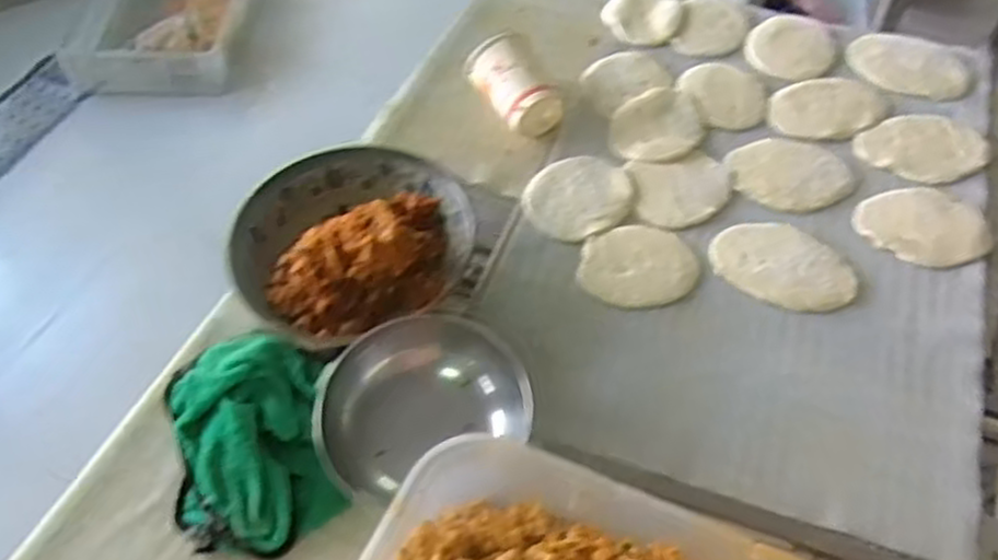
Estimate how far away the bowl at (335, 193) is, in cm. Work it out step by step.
Endpoints: (227, 244), (474, 244)
Actual size ≈ 20.5 cm
Size in the image = 474 − 227 = 247 px
Focal length ≈ 840 px
Depth = focal length × actual size / size in the image = 840 × 20.5 / 247 = 69.7 cm
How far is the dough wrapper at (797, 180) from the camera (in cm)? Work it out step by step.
Endpoints: (723, 161), (855, 186)
Actual size ≈ 12.7 cm
Size in the image = √((855 − 723)² + (186 − 161)²) = 134 px
Depth = focal length × actual size / size in the image = 840 × 12.7 / 134 = 79.6 cm
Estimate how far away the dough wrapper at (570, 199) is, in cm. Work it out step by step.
Endpoints: (520, 199), (632, 199)
Actual size ≈ 10.3 cm
Size in the image = 632 − 520 = 112 px
Depth = focal length × actual size / size in the image = 840 × 10.3 / 112 = 77.2 cm
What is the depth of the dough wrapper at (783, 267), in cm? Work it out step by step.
Endpoints: (717, 234), (852, 300)
Actual size ≈ 12.9 cm
Size in the image = √((852 − 717)² + (300 − 234)²) = 150 px
Depth = focal length × actual size / size in the image = 840 × 12.9 / 150 = 72.2 cm
